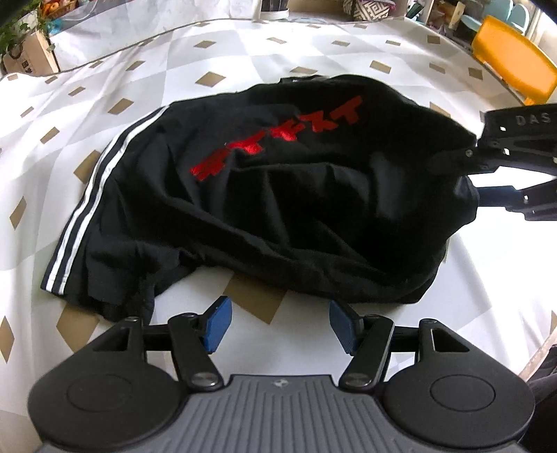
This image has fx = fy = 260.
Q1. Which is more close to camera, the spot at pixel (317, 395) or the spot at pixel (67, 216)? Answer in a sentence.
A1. The nearer one is the spot at pixel (317, 395).

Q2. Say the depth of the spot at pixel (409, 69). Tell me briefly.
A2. About 421 mm from the camera.

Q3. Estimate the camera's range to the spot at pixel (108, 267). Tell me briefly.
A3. Approximately 177 mm.

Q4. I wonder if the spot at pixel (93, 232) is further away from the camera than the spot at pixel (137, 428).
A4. yes

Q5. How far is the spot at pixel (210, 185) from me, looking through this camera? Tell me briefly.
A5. Approximately 217 mm.

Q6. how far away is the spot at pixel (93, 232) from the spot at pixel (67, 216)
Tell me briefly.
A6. Just about 74 mm.

